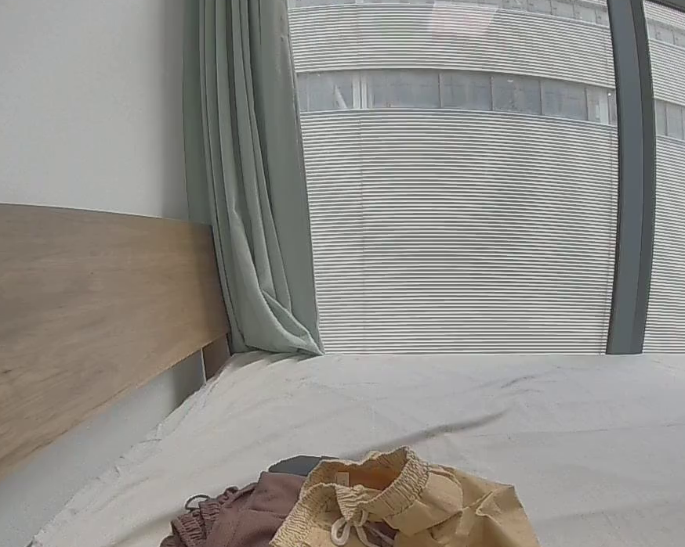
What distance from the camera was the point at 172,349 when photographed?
40.50 inches

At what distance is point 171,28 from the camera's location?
127.1cm

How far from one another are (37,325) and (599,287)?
5.993 feet

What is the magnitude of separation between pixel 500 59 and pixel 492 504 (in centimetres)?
163.8

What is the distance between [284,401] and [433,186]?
969mm

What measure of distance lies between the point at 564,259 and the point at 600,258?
0.580 ft

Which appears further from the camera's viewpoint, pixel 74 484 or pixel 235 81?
pixel 235 81

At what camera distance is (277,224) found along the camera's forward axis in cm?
140.1

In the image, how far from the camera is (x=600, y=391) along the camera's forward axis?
3.209ft

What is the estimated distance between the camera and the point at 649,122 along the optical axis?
4.531 ft

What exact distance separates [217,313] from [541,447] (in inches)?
43.06

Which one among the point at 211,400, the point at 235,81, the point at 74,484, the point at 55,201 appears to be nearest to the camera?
the point at 74,484

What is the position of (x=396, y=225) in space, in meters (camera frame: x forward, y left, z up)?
(1.514, -0.198, 0.179)

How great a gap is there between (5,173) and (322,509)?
75.8cm

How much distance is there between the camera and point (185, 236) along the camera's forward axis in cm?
121.3

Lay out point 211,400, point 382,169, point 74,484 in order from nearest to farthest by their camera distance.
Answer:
point 74,484
point 211,400
point 382,169

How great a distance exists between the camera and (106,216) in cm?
83.0

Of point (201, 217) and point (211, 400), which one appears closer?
point (211, 400)

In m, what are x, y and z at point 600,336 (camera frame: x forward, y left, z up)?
(1.526, -1.092, -0.218)

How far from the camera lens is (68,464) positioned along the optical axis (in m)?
0.622

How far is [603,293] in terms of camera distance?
1526 mm

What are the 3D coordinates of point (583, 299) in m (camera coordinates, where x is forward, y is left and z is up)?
(1.525, -0.986, -0.067)
